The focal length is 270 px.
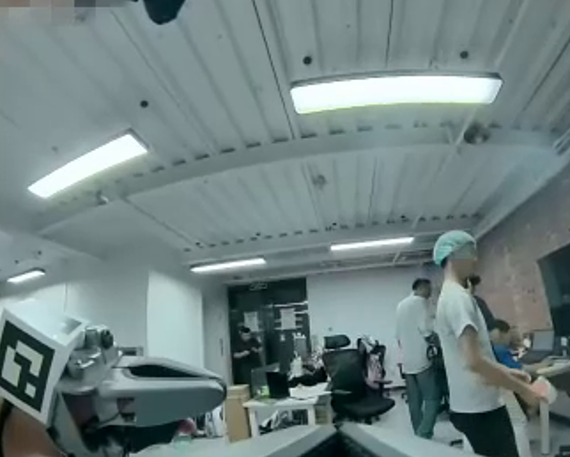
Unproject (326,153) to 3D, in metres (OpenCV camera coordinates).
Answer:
(0.318, -0.607, 2.149)

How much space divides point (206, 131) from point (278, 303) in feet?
10.959

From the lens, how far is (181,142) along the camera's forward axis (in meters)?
2.258

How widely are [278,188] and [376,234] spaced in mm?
1685

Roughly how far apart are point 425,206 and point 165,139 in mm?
2962

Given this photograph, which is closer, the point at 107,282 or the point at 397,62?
the point at 397,62

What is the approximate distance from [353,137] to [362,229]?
1982mm

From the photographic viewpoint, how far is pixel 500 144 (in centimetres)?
182.2

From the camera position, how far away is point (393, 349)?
13.124 feet

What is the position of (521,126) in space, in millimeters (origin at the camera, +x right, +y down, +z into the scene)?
(1998, -1038, 1818)

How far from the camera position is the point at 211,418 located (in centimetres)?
297.8

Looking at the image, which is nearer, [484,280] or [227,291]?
[484,280]

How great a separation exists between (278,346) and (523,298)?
151.86 inches

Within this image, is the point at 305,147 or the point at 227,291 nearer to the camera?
the point at 305,147

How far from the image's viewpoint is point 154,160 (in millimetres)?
2437

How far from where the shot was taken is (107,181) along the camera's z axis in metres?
2.618

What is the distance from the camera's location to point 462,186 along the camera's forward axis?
284.4cm

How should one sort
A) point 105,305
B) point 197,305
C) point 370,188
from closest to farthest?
point 370,188 → point 105,305 → point 197,305

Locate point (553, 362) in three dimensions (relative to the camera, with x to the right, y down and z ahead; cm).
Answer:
(215.5, 97.8, 129.7)

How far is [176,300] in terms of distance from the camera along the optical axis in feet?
13.652

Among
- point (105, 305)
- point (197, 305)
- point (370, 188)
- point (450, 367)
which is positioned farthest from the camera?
point (197, 305)

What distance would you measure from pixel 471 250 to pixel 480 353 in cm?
52.1

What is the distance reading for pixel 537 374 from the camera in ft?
4.081
